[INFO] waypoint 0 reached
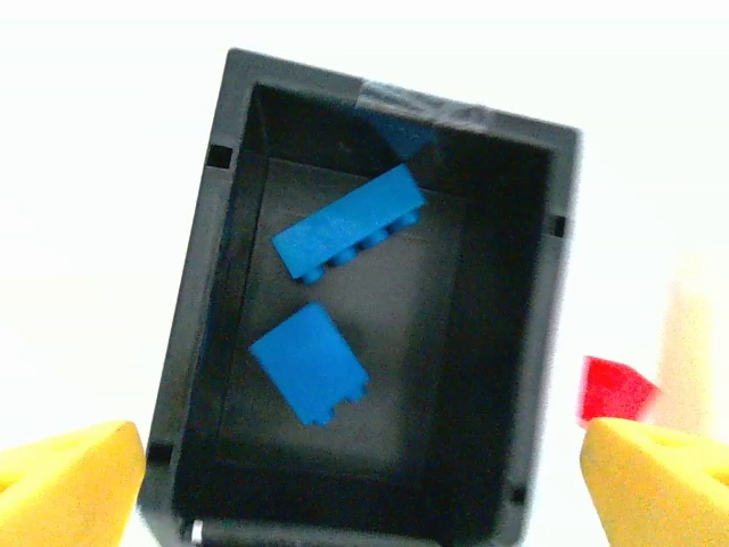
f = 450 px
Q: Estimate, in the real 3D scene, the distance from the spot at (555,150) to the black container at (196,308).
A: The black container at (196,308) lies at a distance from the spot at (555,150) of about 12.6 cm.
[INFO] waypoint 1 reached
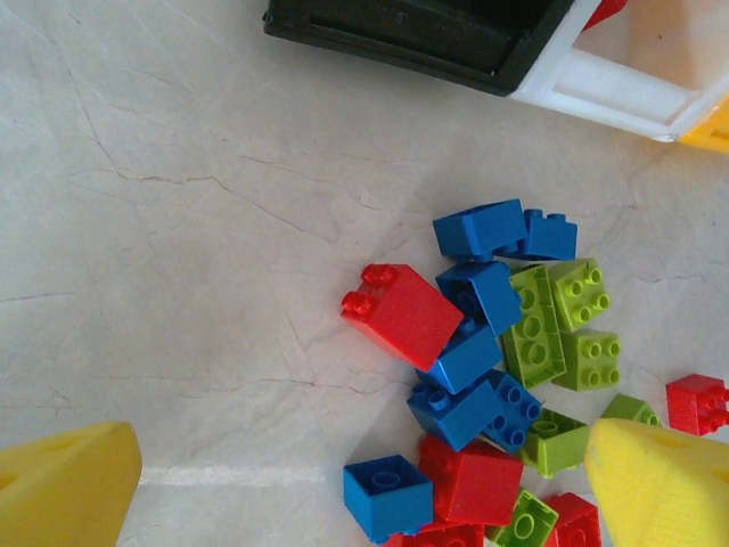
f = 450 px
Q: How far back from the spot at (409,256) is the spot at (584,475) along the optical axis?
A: Subtracting the depth of the spot at (409,256) from that of the spot at (584,475) gives 4.9 cm.
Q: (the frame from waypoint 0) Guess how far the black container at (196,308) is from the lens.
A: Looking through the camera, the black container at (196,308) is about 13.2 cm away.
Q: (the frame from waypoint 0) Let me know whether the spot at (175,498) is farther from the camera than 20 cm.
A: Nope.
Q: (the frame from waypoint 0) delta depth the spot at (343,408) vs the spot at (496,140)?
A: From the camera, the spot at (343,408) is more distant than the spot at (496,140) by 6.2 cm.
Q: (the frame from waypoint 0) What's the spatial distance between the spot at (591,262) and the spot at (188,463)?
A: A string stretched from the spot at (591,262) to the spot at (188,463) would measure 21.0 cm.
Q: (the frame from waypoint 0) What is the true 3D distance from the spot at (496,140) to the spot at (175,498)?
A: The distance separating the spot at (496,140) and the spot at (175,498) is roughly 15.2 cm.
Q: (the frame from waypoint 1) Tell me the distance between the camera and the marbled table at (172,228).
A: The camera's distance to the marbled table at (172,228) comes out to 18.5 cm.
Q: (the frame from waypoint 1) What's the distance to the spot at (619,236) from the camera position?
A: The distance from the camera to the spot at (619,236) is 28.5 cm.
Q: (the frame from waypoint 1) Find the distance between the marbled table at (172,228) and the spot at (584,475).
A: Taking depth into account, the marbled table at (172,228) and the spot at (584,475) are 27.7 cm apart.
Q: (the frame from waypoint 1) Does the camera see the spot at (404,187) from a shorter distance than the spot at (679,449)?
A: Nope.
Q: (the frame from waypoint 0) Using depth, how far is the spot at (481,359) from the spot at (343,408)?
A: Measured in 3D, the distance from the spot at (481,359) to the spot at (343,408) is 7.4 cm.
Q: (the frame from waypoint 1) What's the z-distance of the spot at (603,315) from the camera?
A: The spot at (603,315) has a depth from the camera of 28.1 cm.
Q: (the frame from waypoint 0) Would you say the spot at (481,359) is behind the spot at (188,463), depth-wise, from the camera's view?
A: Yep.
